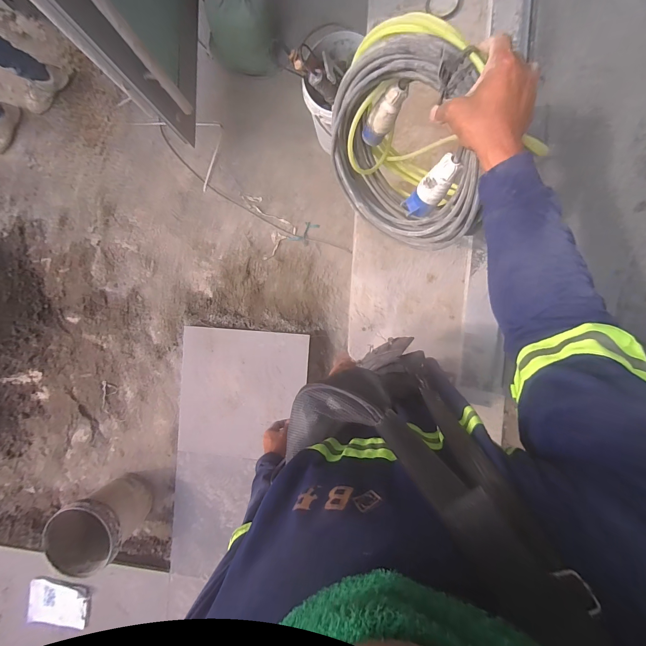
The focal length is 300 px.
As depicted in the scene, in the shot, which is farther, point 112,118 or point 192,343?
point 112,118

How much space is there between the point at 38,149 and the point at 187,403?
1580 mm

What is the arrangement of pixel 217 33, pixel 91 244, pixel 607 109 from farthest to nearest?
1. pixel 91 244
2. pixel 217 33
3. pixel 607 109

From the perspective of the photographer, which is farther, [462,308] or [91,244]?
[91,244]

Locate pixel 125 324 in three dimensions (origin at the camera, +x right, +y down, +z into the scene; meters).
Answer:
(-1.013, 0.010, 1.562)

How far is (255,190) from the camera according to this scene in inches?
58.64

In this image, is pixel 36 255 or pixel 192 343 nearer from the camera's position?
pixel 192 343

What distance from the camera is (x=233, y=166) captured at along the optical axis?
1.50 metres

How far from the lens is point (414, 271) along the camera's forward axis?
2.924ft

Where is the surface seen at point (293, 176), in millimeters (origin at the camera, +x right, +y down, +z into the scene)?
(-141, -704, 1457)

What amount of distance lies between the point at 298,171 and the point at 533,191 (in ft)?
4.23

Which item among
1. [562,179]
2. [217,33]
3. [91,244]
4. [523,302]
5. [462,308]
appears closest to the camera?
[523,302]

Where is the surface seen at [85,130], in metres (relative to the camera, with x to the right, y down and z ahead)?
(-1.240, -1.007, 1.589)

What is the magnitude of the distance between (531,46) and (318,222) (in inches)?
35.27

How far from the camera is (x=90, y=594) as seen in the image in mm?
1521

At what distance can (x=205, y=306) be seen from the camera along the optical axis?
4.990 feet

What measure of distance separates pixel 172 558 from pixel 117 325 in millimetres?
1185

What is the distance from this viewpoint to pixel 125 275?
1.57m

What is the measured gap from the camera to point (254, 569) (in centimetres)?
26.1

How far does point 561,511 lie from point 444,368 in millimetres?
738

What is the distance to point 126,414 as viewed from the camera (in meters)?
1.60

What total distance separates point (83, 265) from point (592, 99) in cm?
207.9

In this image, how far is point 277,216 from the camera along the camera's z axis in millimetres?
1474
